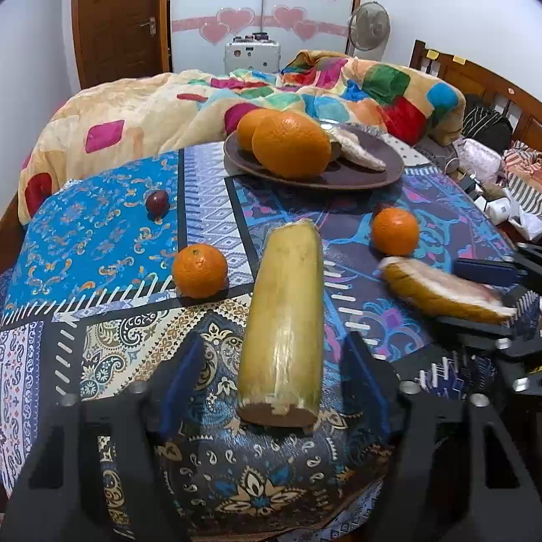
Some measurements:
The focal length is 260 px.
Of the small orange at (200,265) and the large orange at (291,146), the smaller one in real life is the small orange.
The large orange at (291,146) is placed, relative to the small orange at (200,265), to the right in this shot.
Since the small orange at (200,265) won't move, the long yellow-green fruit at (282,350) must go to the left in the image to meet it.
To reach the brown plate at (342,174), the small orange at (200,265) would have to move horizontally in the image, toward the right.
